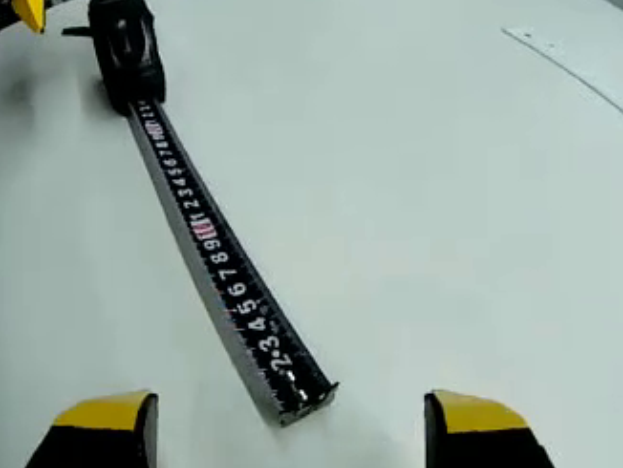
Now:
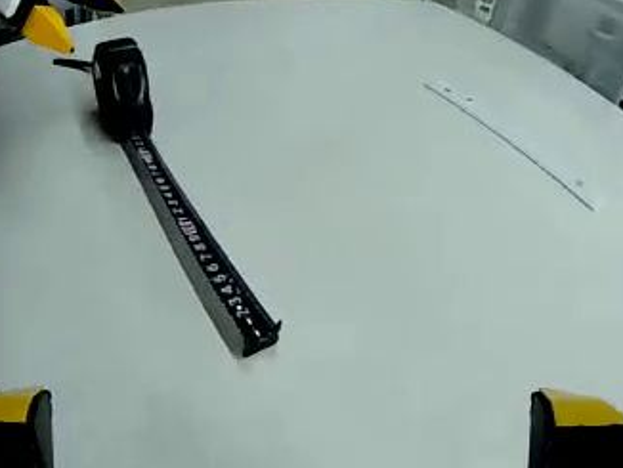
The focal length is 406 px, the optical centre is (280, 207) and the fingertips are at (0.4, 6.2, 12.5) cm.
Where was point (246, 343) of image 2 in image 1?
[284, 410]
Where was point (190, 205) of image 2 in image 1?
[207, 196]
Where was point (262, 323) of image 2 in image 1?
[311, 381]
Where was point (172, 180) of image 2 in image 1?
[187, 161]
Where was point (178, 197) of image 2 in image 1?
[193, 185]
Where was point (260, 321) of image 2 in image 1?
[308, 378]
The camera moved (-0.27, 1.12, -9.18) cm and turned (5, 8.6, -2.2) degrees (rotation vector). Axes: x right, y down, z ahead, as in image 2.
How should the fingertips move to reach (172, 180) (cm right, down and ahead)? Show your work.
Same point in image 1: (187, 161)
Lens distortion: small
Corrected for the turn = (187, 161) rotated by (-5, -8.6, 2.2) degrees = (122, 190)
Shift in x = 122 - 172 = -50 px
Pixels from centre = 122 - 280 = -158 px
Depth = (focal length · move right - pixels from centre · move ahead) / shift = (406 · (-0.27) - (-158) · (-9.18)) / (-50) = (-109.62 - 1450.44) / (-50) = -1560.06 / (-50) = 31.2 cm
Right of the camera ≈ -8.5 cm
Down from the camera ≈ -2.1 cm
From the fingertips = (right, down, depth) - fingertips = (-8.5, -2.1, 31.2) - (0.4, 6.2, 12.5) = (-8.9, -8.3, 18.7) cm
Would closing now pinch that exact spot? no
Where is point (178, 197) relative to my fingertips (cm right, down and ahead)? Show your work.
Same point in image 1: (193, 185)
Lens distortion: small
Corrected for the turn = (193, 185) rotated by (-5, -8.6, 2.2) degrees = (127, 216)
Shift in x = 127 - 178 = -51 px
Pixels from centre = 127 - 280 = -153 px
Depth = (focal length · move right - pixels from centre · move ahead) / shift = (406 · (-0.27) - (-153) · (-9.18)) / (-51) = (-109.62 - 1404.54) / (-51) = -1514.16 / (-51) = 29.7 cm
Right of the camera ≈ -7.6 cm
Down from the camera ≈ -0.7 cm
From the fingertips = (right, down, depth) - fingertips = (-7.6, -0.7, 29.7) - (0.4, 6.2, 12.5) = (-8.0, -6.9, 17.2) cm
Would closing now pinch that exact spot? no
